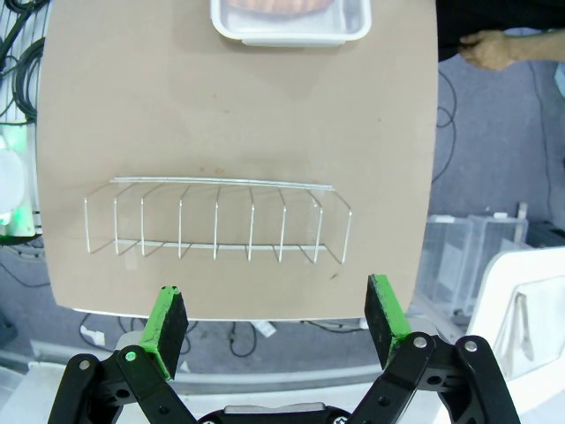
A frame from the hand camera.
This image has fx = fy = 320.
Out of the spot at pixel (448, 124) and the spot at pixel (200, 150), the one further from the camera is the spot at pixel (448, 124).
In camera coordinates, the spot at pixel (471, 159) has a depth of 141 centimeters.
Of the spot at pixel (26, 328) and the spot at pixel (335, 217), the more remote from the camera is the spot at pixel (26, 328).
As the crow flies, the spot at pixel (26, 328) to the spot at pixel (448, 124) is 250 centimeters.
